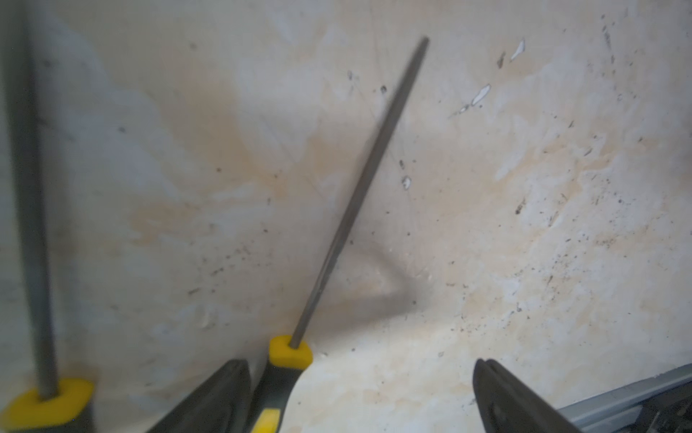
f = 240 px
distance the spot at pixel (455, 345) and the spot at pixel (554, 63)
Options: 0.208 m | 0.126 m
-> 0.126 m
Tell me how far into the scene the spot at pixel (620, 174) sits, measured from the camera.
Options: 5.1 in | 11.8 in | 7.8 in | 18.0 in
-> 5.1 in
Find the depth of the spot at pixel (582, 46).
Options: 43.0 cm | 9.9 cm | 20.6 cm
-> 9.9 cm
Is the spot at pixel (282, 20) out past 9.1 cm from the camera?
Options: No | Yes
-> No
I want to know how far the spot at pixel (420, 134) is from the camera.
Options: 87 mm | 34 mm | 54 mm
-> 87 mm
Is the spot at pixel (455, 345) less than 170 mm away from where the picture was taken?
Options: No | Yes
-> Yes
